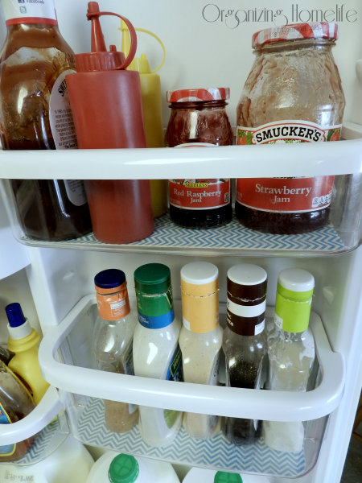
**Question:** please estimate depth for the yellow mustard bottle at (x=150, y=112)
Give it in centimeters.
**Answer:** 47.4

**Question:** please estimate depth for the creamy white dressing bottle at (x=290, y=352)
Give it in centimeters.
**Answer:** 49.9

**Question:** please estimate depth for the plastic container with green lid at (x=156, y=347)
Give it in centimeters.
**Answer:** 50.8

